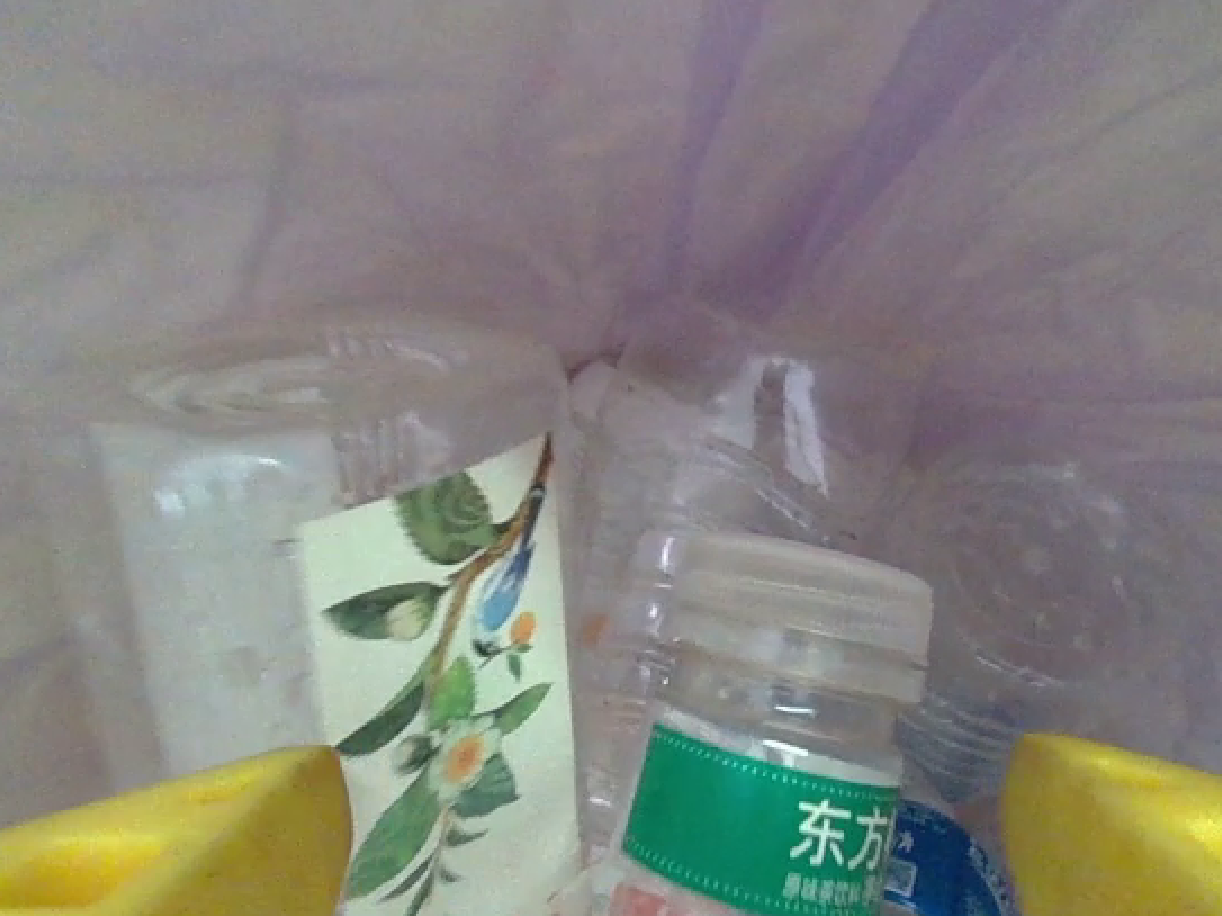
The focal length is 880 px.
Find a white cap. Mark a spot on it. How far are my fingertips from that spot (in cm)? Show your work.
Where the fingertips would meet: pixel (676, 783), depth ≈ 9.3 cm
White cap: pixel (836, 620), depth ≈ 12.3 cm
Forward = object depth - fingertip depth = 12.3 - 9.3 = 3.0 cm
Right of the fingertips ≈ 2.3 cm
Down from the fingertips ≈ -1.2 cm
Total distance = √(forward² + right² + down²) = √(3.0² + 2.3² + (-1.2)²) = 4.0 cm
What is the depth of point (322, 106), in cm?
9.0
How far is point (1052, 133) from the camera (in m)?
0.083
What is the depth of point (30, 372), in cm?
11.3
